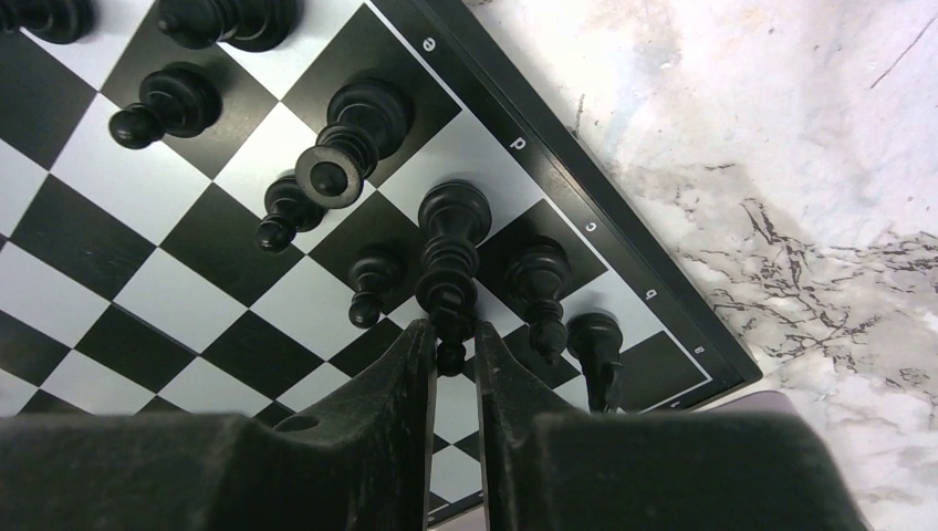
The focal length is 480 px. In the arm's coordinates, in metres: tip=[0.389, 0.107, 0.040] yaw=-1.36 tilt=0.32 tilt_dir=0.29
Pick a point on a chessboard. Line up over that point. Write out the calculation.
Chessboard: pixel (160, 320)
Where the gripper would land: (455, 316)
Error right in the image: about -0.099 m
Error up in the image: about -0.002 m
Image right, in the arm's axes = (cos(yaw), sin(yaw)) = (cos(-1.36), sin(-1.36)) = (0.209, -0.978)
Image up, in the arm's axes = (-sin(yaw), cos(yaw)) = (0.978, 0.209)
Move = error right * image right + error up * image up = -0.099 * (0.209, -0.978) + (-0.002) * (0.978, 0.209) = (-0.023, 0.096) m
Goal = tip + move = (0.389, 0.107) + (-0.023, 0.096) = (0.366, 0.203) m
Length of the move = sqrt((-0.023)^2 + 0.096^2) = 0.099 m
Lined up before the move (within 0.02 m)? 0.099 >= 0.02, so no
